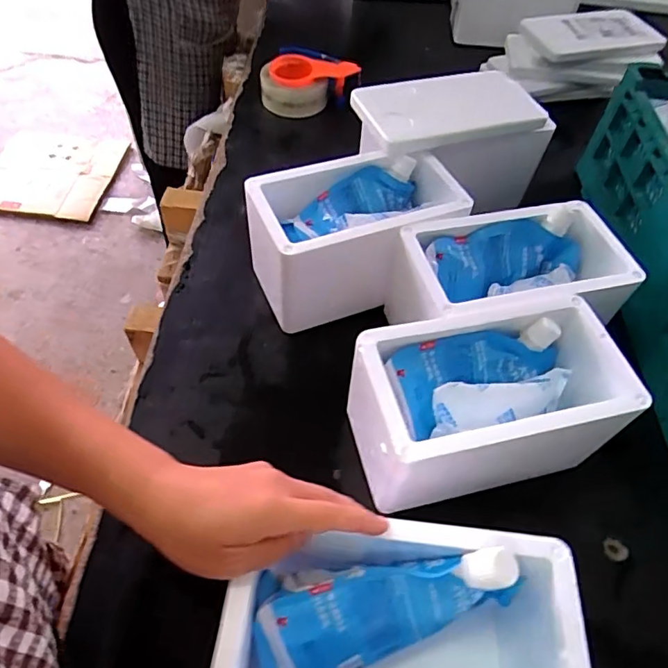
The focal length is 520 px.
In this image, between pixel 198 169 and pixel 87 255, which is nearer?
pixel 198 169

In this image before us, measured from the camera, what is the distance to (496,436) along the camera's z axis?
39.9cm

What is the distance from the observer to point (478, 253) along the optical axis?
1.806ft

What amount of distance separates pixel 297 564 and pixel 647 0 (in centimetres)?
147.9

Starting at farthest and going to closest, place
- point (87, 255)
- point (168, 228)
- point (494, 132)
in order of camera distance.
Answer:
point (87, 255) → point (168, 228) → point (494, 132)

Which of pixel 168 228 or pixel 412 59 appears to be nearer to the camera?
pixel 168 228

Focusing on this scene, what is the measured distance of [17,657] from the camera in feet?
0.901

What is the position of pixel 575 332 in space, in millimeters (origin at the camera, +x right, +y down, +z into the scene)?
(226, -1, 483)

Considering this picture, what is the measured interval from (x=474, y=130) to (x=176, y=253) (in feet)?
1.661

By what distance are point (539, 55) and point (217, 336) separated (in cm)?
73.9

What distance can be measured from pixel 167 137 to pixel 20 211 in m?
1.038

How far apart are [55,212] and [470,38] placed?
5.143 feet

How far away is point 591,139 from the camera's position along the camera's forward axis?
78.5 cm

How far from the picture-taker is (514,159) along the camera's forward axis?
0.683 m

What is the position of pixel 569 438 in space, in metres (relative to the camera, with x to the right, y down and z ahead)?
(0.194, 0.086, 0.425)

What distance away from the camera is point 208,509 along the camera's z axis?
322mm

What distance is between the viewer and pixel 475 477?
1.523 ft

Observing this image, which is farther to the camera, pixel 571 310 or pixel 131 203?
pixel 131 203

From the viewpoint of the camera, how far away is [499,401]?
1.491 feet

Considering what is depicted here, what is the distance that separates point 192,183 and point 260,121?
16.2 centimetres

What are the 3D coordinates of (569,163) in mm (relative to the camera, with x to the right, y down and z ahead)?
(380, -276, 836)

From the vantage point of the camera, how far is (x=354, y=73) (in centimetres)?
86.1

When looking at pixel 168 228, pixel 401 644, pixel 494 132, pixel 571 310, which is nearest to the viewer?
pixel 401 644
